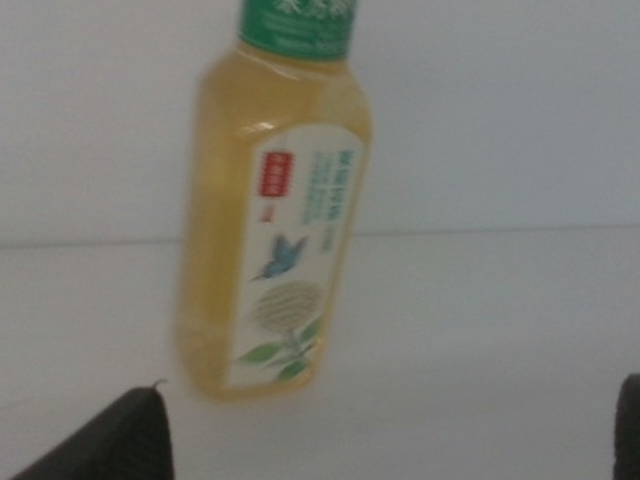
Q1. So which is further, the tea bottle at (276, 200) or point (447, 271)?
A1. Point (447, 271)

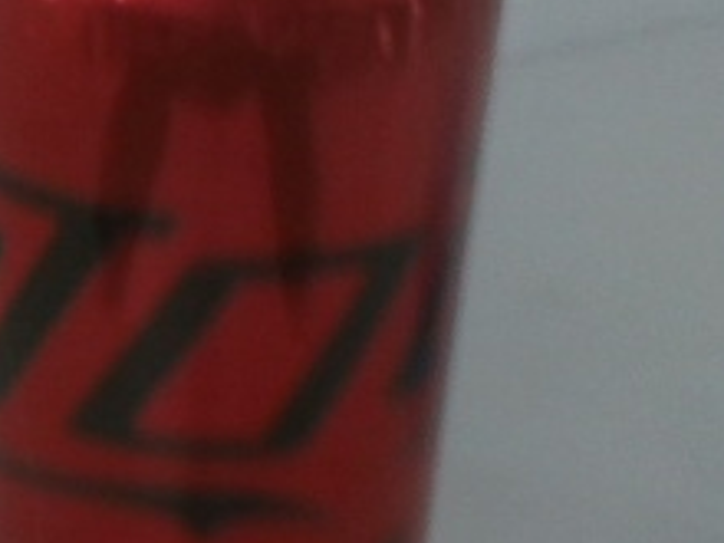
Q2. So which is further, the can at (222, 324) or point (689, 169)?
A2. Point (689, 169)

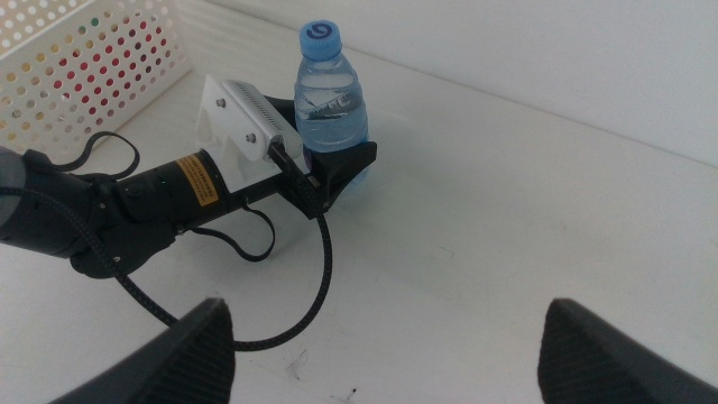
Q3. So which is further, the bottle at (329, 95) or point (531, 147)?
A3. Point (531, 147)

